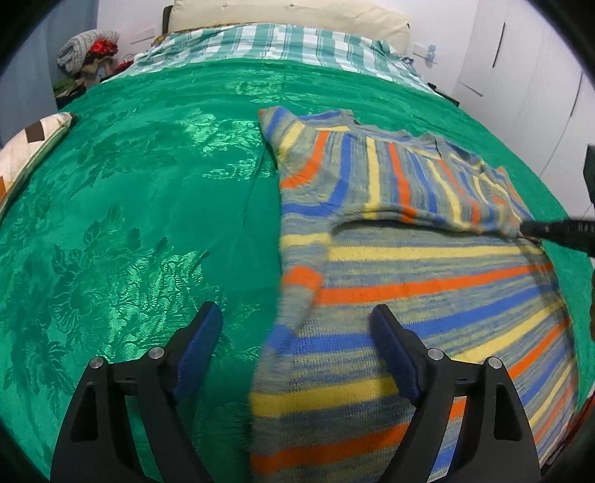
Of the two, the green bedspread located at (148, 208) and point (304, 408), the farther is the green bedspread located at (148, 208).
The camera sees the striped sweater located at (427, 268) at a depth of 13.6 centimetres.
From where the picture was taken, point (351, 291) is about 12.0 centimetres away.
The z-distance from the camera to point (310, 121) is 24.3 centimetres.
